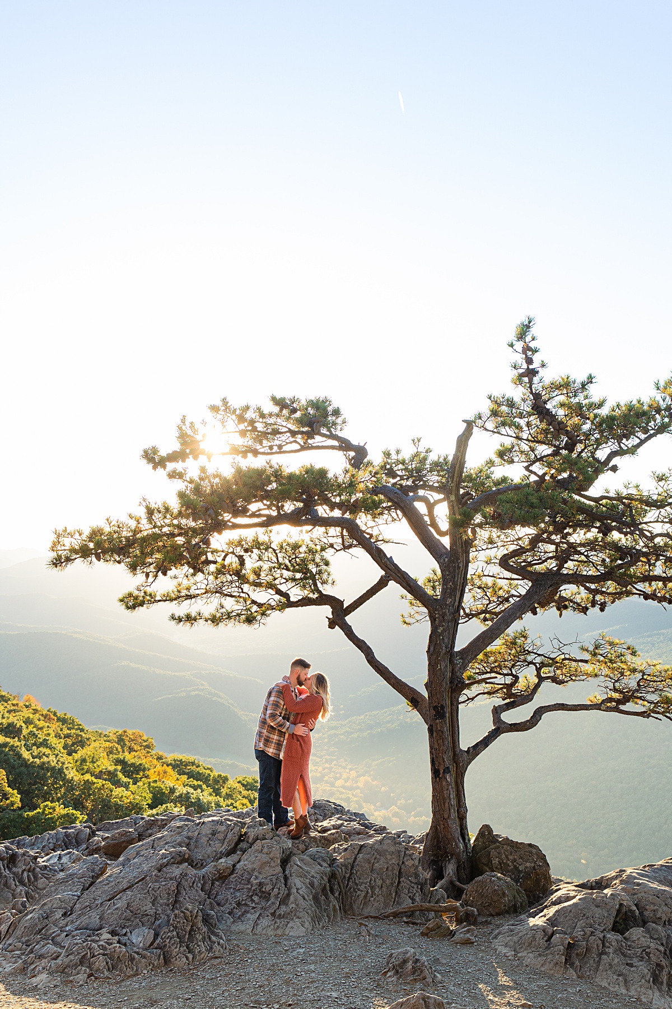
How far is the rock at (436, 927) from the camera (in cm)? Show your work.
Endpoints: (420, 932), (452, 930)
Physical size ≈ 31.6 cm
Size in pixels = sqrt((452 - 420)^2 + (932 - 930)^2) = 32 px
Focal length ≈ 640 px
Distance from the camera = focal length * physical size / size in pixels = 640 * 31.6 / 32 = 632.0 cm
